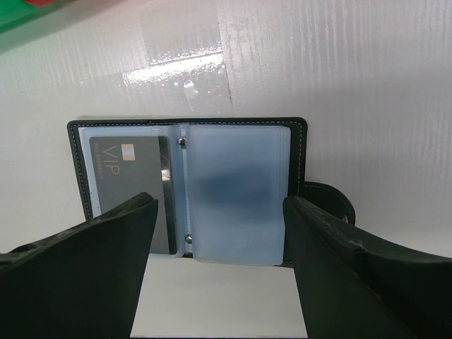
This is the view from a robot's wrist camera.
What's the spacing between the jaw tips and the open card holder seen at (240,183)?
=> 3.7 centimeters.
